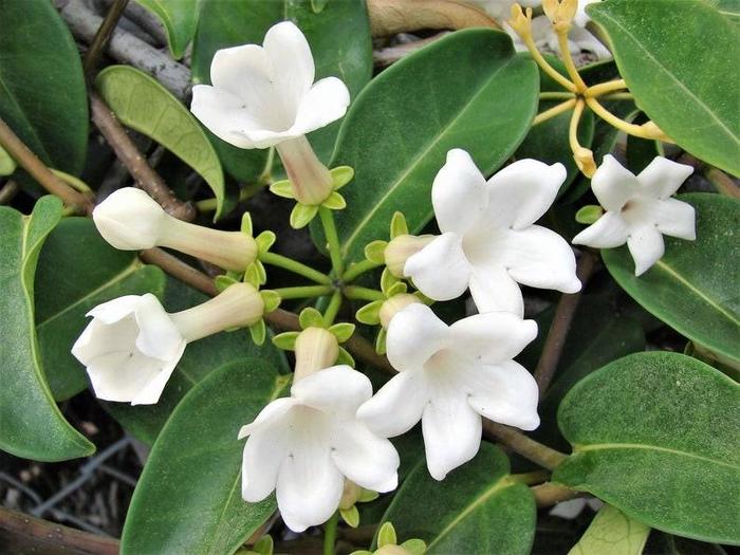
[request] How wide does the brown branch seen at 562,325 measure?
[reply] Approx. 0.5 cm.
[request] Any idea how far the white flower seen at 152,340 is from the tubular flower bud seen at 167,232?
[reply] Approx. 3.3 cm.
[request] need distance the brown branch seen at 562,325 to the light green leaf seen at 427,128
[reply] Approx. 6.5 cm.
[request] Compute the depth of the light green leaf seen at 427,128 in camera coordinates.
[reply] Approx. 34.7 cm.
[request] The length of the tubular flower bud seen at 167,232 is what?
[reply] Approx. 3.9 cm.
